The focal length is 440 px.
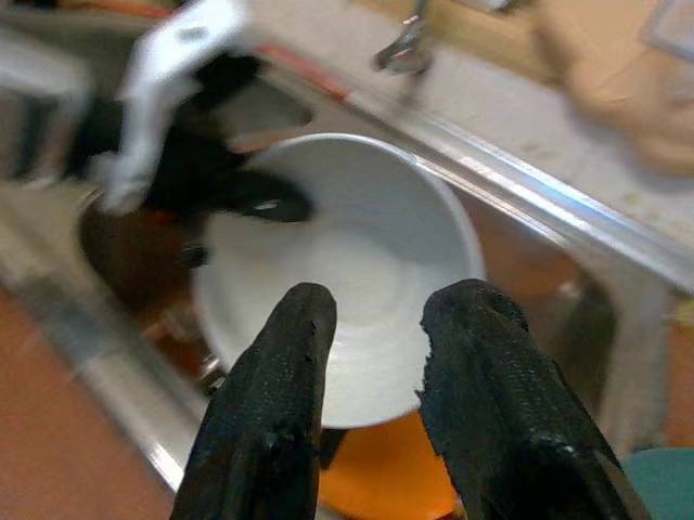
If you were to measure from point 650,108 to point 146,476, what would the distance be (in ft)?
1.65

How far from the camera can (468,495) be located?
0.238ft

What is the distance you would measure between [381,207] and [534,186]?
0.29 meters

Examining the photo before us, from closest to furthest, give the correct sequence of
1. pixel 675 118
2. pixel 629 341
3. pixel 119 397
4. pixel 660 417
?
1. pixel 119 397
2. pixel 660 417
3. pixel 629 341
4. pixel 675 118

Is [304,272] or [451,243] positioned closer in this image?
[451,243]

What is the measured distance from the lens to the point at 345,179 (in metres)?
0.28

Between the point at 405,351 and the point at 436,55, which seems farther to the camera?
the point at 436,55

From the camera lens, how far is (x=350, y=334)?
311 mm

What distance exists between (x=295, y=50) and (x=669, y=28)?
0.47 metres

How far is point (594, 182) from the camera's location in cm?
48.5

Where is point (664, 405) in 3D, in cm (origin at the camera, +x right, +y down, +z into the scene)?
(21.4, 10.0, 29.0)

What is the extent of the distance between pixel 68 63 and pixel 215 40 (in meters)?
0.07

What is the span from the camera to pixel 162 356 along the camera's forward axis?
0.690 feet

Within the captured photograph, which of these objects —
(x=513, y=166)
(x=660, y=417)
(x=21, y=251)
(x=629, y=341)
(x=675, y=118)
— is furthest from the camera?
(x=513, y=166)

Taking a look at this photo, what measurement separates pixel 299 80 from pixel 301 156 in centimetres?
39.3

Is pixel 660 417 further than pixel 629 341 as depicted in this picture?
No

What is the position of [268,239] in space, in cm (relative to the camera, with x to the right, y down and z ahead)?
(-5.4, -1.2, 31.0)

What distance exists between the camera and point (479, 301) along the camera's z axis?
85 millimetres

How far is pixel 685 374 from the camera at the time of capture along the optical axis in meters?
0.33

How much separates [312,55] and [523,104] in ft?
1.05

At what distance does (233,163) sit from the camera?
24.9 centimetres

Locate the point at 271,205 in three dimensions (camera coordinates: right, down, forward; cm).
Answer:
(-4.7, -3.3, 27.9)

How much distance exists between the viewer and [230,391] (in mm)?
66
